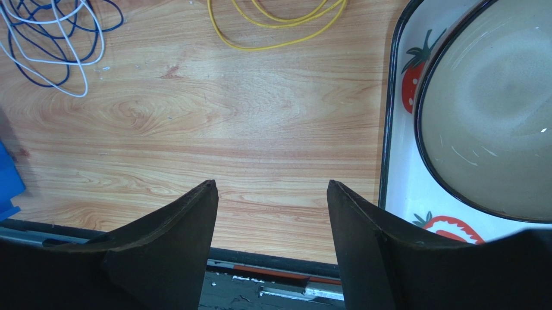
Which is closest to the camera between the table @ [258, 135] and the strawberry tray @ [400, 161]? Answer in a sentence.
Looking at the table @ [258, 135] and the strawberry tray @ [400, 161], what sits nearer the lens is the strawberry tray.
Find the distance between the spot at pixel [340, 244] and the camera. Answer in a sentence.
The camera is separated from the spot at pixel [340, 244] by 118 mm.
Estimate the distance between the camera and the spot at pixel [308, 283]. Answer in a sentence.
From the viewpoint of this photo, the spot at pixel [308, 283] is 317 mm away.
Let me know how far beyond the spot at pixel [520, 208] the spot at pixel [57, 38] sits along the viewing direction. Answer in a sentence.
The camera's distance to the spot at pixel [57, 38] is greater than its distance to the spot at pixel [520, 208] by 117 mm.
